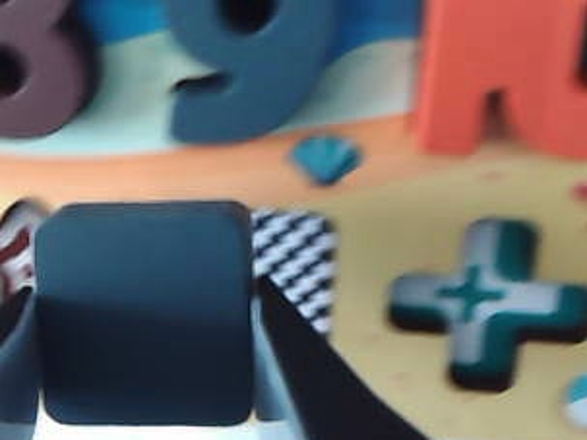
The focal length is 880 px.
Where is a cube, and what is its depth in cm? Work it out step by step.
Location: (146, 311)
Edge pixels: (144, 204), (144, 425)
Size in the image = 425 − 204 = 221 px
Physical size ≈ 3.2 cm
Distance = focal length × physical size ÷ size in the image = 880 × 3.2 ÷ 221 = 12.7 cm
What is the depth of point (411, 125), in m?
0.145
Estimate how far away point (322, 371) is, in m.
0.097
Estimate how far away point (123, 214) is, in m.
0.127
